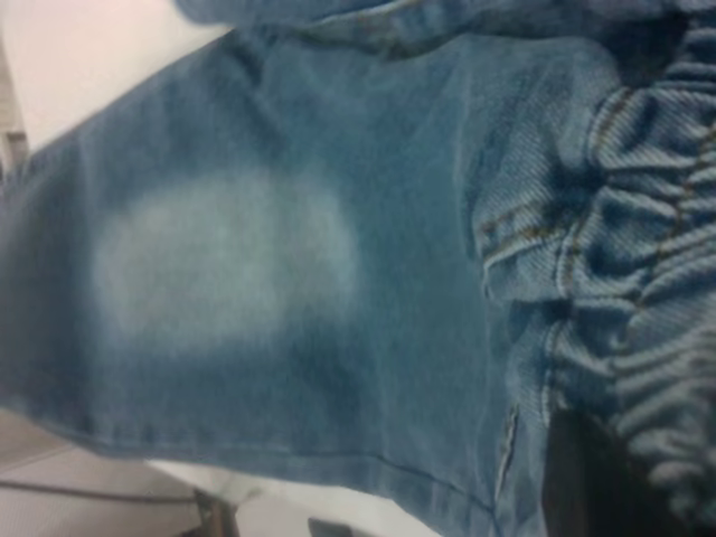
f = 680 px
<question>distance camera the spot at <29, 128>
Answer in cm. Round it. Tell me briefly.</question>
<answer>The distance between the lens and the spot at <29, 128> is 79cm.</answer>
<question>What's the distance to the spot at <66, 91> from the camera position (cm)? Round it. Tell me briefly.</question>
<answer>The camera is separated from the spot at <66, 91> by 64cm.</answer>
